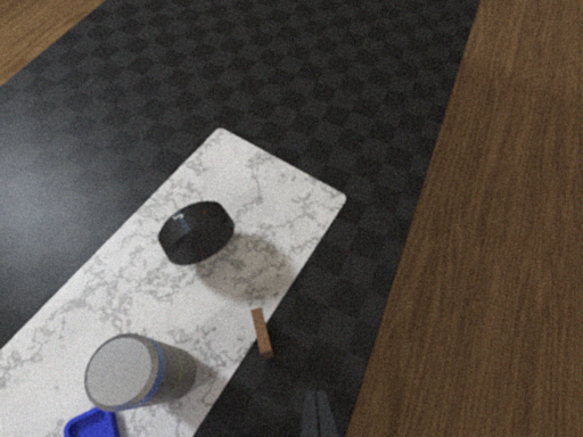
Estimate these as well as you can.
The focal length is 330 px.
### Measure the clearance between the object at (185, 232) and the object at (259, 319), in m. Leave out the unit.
0.102

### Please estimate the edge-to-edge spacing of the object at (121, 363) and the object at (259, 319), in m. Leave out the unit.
0.073

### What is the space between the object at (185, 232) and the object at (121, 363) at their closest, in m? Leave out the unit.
0.087

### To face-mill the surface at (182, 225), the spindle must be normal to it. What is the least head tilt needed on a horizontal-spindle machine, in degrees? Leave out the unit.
76

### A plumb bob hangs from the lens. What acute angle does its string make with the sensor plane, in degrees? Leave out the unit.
63

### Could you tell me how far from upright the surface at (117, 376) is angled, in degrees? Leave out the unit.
90

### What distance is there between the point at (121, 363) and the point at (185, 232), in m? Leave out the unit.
0.139

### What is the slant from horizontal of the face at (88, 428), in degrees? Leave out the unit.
0

